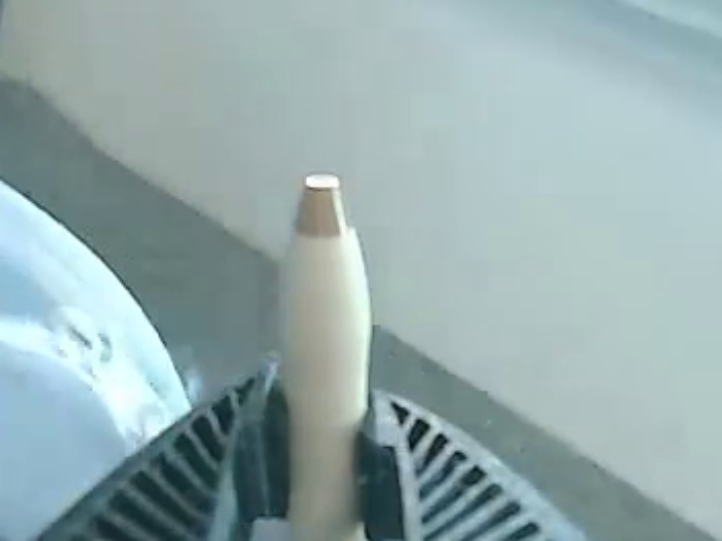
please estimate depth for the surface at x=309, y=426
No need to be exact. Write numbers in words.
one hundred twenty-six millimetres
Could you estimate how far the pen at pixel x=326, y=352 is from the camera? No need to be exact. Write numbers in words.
one hundred twenty-two millimetres
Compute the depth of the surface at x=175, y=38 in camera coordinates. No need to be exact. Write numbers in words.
six hundred sixty-three millimetres
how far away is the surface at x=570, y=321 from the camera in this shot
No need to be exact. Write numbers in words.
five hundred thirty-one millimetres
